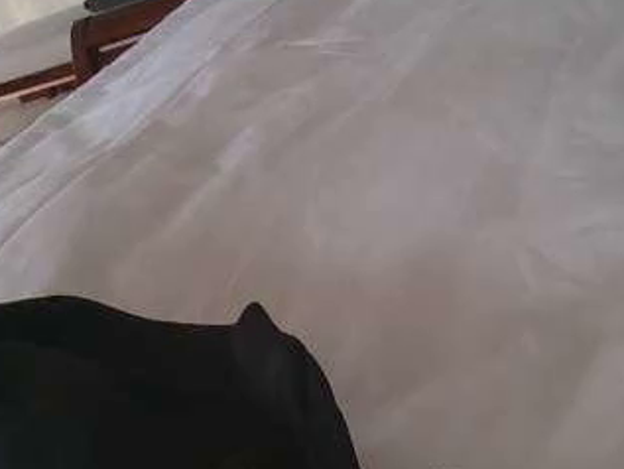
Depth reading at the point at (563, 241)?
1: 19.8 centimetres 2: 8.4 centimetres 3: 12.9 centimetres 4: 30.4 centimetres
4
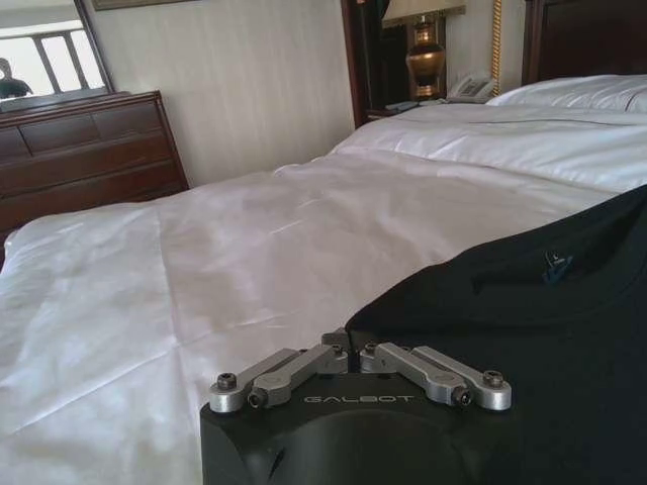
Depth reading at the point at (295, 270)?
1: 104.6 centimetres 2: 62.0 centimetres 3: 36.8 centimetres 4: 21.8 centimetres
2
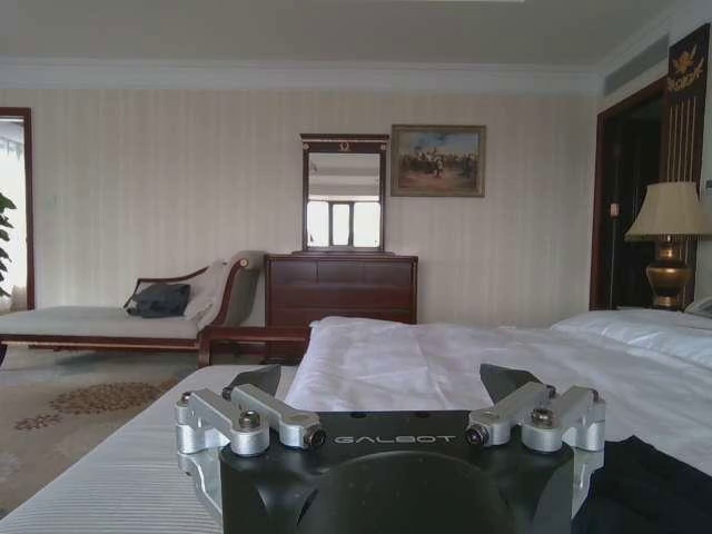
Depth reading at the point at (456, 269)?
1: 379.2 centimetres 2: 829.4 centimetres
1
